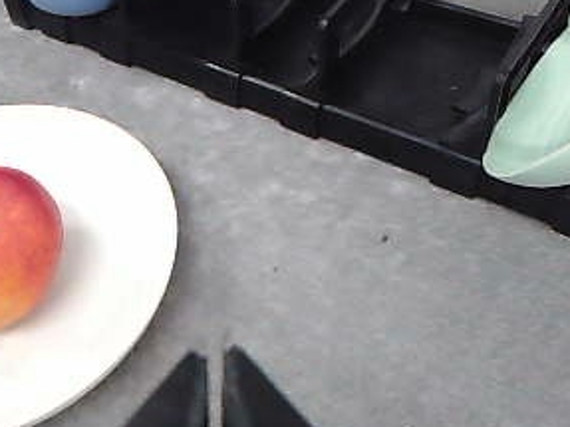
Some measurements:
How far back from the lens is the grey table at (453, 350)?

roughly 0.401 m

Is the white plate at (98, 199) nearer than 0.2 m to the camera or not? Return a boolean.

false

